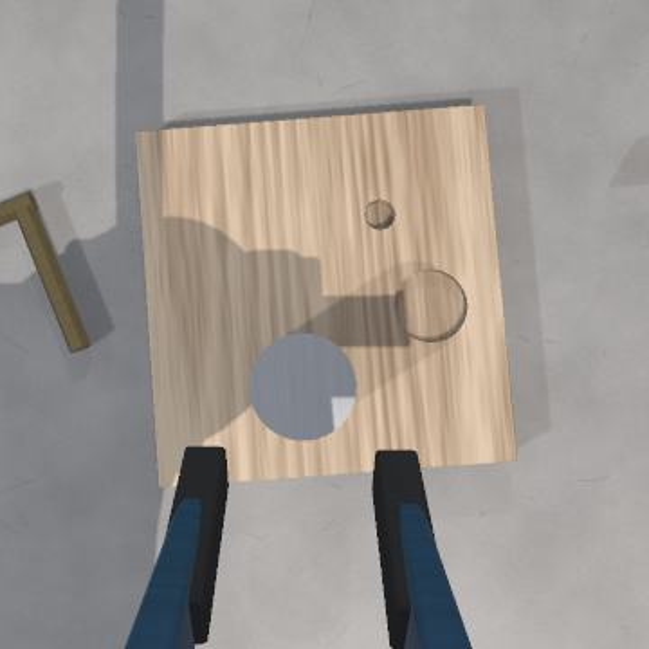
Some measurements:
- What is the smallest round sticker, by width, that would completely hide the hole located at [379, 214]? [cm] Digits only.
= 1.0
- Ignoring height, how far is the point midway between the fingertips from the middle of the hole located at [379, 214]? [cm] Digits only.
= 7.7
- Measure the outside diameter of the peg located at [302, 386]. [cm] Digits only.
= 3.2
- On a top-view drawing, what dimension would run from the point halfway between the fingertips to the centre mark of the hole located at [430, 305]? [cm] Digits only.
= 6.1
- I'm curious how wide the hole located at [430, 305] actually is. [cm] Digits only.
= 2.5
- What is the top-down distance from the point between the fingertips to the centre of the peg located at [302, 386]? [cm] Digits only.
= 1.4
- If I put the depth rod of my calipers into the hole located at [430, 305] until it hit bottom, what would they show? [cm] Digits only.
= 0.3
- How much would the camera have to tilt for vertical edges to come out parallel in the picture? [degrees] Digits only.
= 85
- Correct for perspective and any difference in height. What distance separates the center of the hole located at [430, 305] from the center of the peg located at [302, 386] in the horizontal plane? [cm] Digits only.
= 5.1
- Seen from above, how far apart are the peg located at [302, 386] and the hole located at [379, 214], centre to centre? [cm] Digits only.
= 6.3
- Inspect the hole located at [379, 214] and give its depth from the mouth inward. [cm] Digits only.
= 0.5
